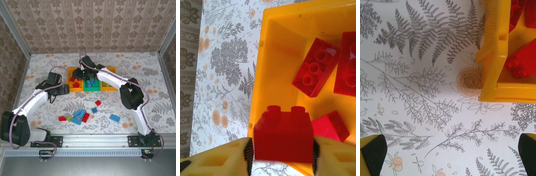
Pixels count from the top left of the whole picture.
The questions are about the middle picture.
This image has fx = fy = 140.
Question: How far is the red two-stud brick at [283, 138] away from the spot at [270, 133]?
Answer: About 8 millimetres.

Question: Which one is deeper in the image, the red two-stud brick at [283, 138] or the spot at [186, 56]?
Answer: The spot at [186, 56].

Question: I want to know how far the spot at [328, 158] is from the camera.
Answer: About 65 millimetres.

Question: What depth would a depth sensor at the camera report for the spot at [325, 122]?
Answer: About 146 millimetres.

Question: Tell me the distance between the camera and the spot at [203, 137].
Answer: About 426 millimetres.

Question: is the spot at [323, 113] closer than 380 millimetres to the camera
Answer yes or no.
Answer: Yes.

